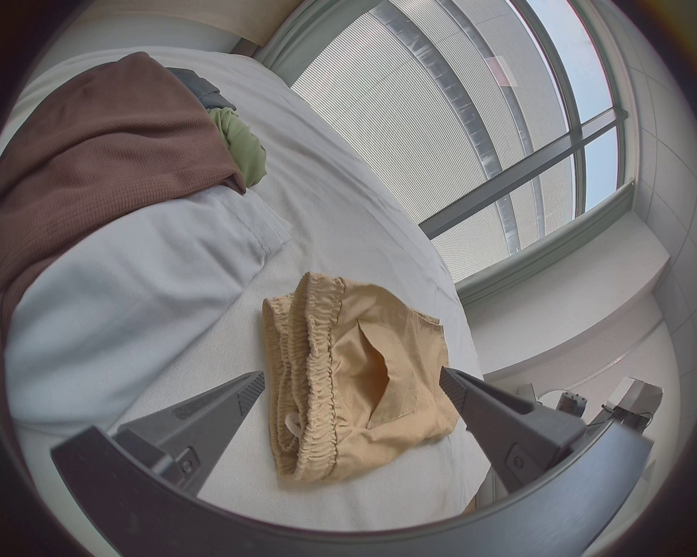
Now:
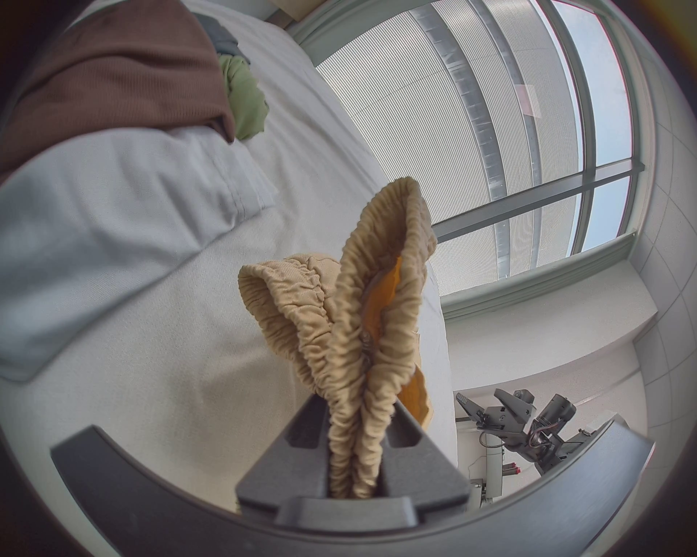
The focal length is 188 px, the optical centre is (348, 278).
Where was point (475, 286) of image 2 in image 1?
[488, 266]
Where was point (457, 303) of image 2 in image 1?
[473, 287]
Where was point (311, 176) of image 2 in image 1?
[314, 201]
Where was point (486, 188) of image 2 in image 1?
[480, 166]
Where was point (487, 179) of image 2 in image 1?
[479, 156]
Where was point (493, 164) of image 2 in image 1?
[481, 140]
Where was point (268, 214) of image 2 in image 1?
[287, 247]
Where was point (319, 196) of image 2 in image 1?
[324, 218]
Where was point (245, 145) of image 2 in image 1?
[254, 190]
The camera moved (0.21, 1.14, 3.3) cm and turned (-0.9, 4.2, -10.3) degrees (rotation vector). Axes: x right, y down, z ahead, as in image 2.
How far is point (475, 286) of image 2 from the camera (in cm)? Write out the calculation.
In image 1: (488, 266)
Lens distortion: too large to triangulate
Depth by eye ≈ 163.9 cm
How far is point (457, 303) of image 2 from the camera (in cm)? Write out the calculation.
In image 1: (473, 287)
Lens distortion: too large to triangulate
Depth by eye ≈ 167.2 cm
